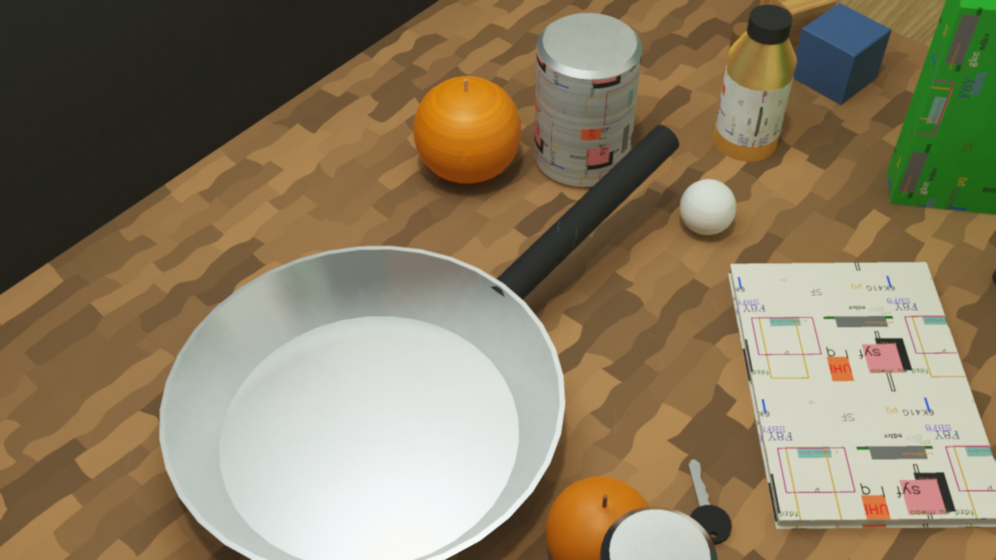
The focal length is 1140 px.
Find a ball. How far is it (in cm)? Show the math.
Position in the image: (707, 207)
Endpoints: (680, 207), (735, 207)
Span in the image = 735 - 680 = 55 px
Real span: about 3.8 cm
Depth = focal length * real span / span in the image = 1140 * 3.8 / 55 = 78.8 cm
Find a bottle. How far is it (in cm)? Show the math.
Position in the image: (756, 86)
Endpoints: (724, 75), (790, 90)
Span in the image = sqrt((790 - 724)^2 + (90 - 75)^2) = 68 px
Real span: about 4.8 cm
Depth = focal length * real span / span in the image = 1140 * 4.8 / 68 = 80.5 cm
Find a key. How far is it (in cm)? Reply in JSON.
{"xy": [707, 511], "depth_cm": 67.1}
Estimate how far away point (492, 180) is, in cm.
86.1
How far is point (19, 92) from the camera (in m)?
0.807
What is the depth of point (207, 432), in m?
0.697
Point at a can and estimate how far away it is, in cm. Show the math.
Position in the image: (585, 96)
Endpoints: (536, 98), (636, 101)
Span in the image = sqrt((636 - 536)^2 + (101 - 98)^2) = 100 px
Real span: about 7.1 cm
Depth = focal length * real span / span in the image = 1140 * 7.1 / 100 = 80.9 cm
